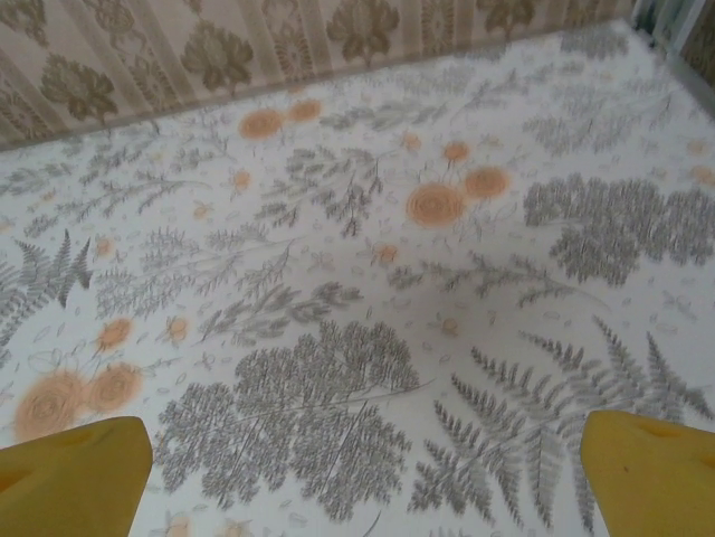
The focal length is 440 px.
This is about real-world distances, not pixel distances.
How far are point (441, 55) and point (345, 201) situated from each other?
0.702 ft

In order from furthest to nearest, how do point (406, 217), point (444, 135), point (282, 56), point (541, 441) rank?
1. point (282, 56)
2. point (444, 135)
3. point (406, 217)
4. point (541, 441)

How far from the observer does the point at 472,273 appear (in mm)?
277

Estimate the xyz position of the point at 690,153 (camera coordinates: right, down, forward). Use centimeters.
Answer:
(23.2, -8.0, 30.3)

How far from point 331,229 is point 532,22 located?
309 mm

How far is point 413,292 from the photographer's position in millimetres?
276

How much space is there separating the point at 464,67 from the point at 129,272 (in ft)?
1.08

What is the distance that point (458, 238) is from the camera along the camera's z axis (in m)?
0.29

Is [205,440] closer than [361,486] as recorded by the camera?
No

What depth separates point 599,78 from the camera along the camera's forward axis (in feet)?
1.18

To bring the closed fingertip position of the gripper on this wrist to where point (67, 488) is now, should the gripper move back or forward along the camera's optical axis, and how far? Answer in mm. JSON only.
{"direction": "back", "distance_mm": 24}

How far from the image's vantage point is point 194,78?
0.43 metres

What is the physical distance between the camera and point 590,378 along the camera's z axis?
0.762ft

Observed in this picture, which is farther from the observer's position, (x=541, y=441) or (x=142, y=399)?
(x=142, y=399)

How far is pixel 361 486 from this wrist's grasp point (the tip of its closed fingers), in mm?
148

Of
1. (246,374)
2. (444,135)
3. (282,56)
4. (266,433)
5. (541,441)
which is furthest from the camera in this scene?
(282,56)

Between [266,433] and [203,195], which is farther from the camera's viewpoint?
[203,195]

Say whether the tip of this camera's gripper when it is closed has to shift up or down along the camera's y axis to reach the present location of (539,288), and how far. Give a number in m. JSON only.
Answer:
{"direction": "up", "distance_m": 0.023}

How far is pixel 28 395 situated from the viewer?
275 mm

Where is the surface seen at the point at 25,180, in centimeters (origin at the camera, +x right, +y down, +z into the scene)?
(-30.6, -8.0, 39.3)

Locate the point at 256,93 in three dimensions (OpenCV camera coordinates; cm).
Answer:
(-10.2, -17.1, 42.5)

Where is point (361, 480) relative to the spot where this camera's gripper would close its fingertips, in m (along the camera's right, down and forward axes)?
(-0.001, 0.073, 0.129)

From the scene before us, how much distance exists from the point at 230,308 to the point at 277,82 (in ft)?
0.87

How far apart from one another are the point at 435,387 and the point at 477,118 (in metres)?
0.23

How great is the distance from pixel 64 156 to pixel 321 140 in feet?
0.82

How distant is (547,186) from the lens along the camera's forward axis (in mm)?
306

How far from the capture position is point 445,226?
30.0 centimetres
